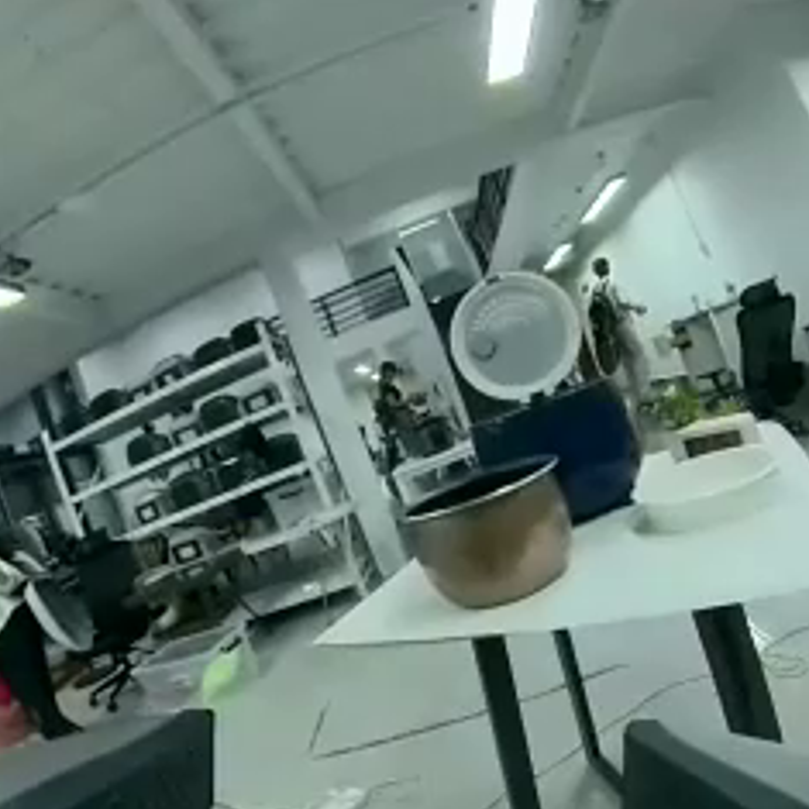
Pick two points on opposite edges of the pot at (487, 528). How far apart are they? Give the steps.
Real size ≈ 19.5 cm
Opposite edges: (426, 570), (565, 501)
Size in pixels = √((565 - 426)² + (570 - 501)²) = 155 px
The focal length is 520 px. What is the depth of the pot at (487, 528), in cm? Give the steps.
Distance = focal length · real size / size in pixels = 520 · 19.5 / 155 = 65.4 cm
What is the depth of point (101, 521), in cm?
400.5
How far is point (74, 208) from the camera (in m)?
2.192
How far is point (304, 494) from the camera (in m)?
3.502
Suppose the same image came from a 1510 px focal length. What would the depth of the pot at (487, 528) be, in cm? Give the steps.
Distance = focal length · real size / size in pixels = 1510 · 19.5 / 155 = 190.0 cm
